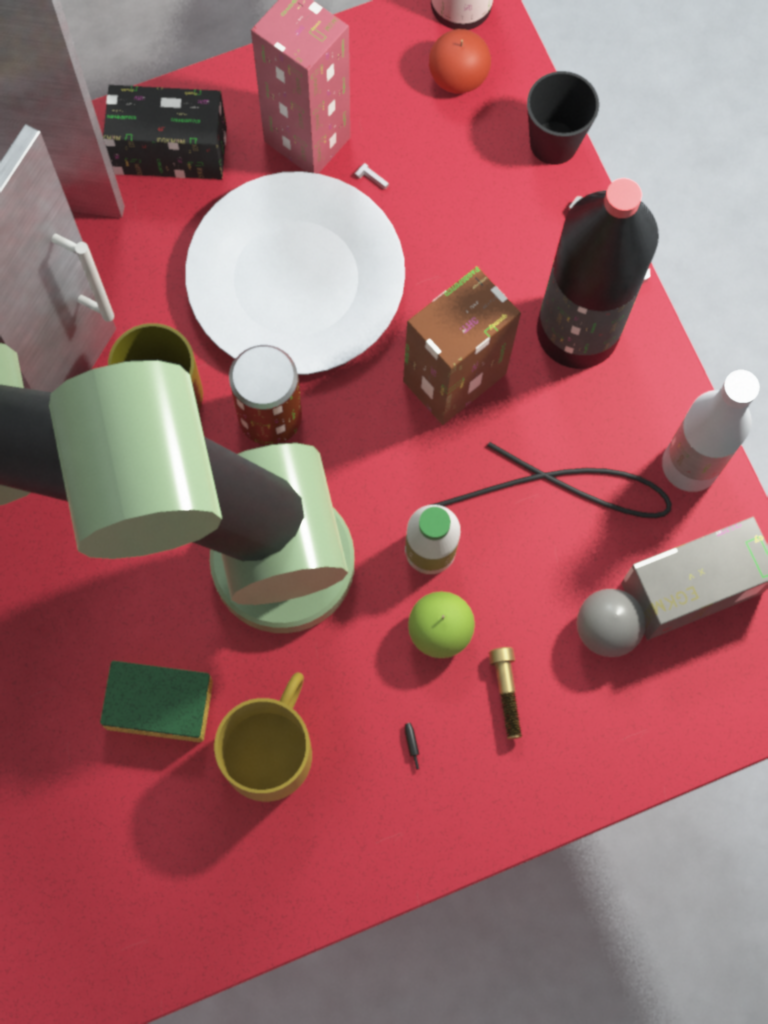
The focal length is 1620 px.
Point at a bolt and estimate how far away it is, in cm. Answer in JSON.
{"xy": [507, 689], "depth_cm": 158.3}
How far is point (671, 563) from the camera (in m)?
1.56
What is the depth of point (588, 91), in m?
1.70
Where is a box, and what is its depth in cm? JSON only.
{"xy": [303, 81], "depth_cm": 156.6}
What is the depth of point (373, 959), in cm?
215.0
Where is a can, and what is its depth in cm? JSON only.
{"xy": [266, 394], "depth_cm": 155.4}
